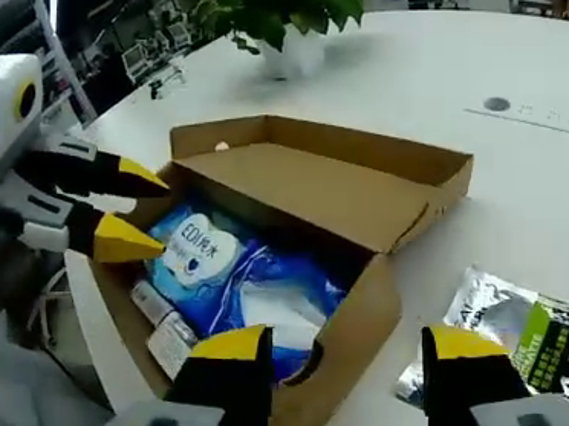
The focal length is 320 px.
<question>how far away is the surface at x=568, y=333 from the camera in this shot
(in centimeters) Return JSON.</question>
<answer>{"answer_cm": 15}</answer>
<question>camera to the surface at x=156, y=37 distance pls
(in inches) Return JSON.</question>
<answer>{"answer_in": 206}</answer>
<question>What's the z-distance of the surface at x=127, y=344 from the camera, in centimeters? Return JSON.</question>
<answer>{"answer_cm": 20}</answer>
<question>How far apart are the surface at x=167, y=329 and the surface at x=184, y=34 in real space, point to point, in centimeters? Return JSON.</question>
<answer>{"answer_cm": 595}</answer>
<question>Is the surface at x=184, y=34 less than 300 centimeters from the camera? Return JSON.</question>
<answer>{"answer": false}</answer>
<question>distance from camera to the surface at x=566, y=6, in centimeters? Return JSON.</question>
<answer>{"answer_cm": 136}</answer>
